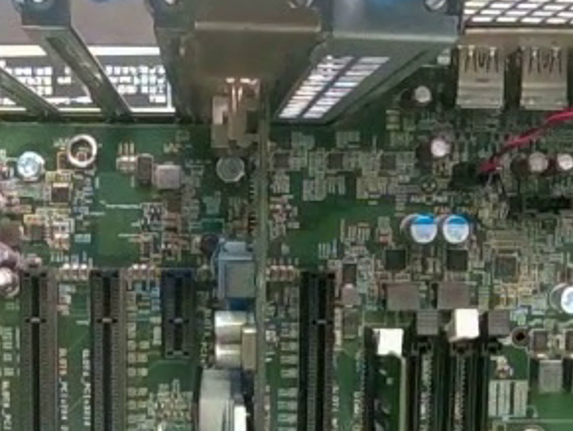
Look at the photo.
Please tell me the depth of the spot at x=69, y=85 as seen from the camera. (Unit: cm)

17.5

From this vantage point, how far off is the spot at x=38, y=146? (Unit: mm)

224

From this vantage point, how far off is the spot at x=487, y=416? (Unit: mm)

234

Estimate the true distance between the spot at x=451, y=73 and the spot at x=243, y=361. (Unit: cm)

10.4

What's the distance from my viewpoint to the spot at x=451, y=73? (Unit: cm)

22.5

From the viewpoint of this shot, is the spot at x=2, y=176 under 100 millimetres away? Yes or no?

No.

